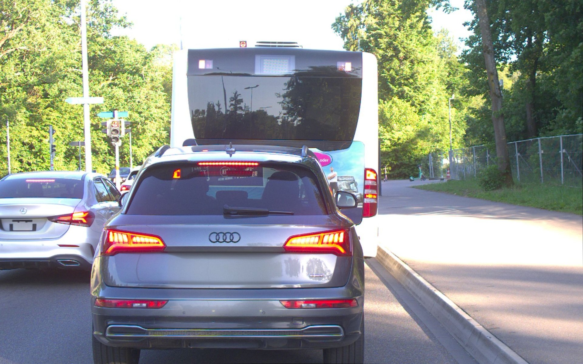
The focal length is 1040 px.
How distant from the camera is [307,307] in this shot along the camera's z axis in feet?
21.4

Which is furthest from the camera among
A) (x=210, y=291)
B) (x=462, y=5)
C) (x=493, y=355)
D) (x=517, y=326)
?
(x=462, y=5)

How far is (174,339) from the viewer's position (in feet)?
21.5

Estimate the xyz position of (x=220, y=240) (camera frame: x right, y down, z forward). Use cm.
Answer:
(-44, 39, 660)

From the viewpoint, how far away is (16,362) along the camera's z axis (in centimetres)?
801

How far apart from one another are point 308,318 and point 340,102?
6.14 m

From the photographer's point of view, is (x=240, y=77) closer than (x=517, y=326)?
No

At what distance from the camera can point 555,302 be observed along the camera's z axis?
979 cm

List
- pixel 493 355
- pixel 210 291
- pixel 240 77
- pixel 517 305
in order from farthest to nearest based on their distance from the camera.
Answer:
pixel 240 77
pixel 517 305
pixel 493 355
pixel 210 291

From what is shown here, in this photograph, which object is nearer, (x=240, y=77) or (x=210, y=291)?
(x=210, y=291)

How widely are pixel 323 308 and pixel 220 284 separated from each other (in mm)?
667

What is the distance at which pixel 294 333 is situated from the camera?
6553 millimetres

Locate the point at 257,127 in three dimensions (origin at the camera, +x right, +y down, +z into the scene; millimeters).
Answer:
(-386, -598, 12350)

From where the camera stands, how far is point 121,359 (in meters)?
7.07

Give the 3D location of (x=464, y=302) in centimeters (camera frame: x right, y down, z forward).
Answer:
(170, 120, 1012)

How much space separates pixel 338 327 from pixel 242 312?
0.60 m

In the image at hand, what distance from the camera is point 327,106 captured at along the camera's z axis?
40.5ft

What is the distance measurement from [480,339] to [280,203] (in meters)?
2.58

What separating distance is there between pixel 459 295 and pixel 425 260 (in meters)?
3.77

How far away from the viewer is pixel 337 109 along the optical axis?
1235cm

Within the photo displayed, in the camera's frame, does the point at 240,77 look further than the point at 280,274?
Yes

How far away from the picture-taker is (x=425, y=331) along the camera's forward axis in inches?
372

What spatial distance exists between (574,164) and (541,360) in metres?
31.2
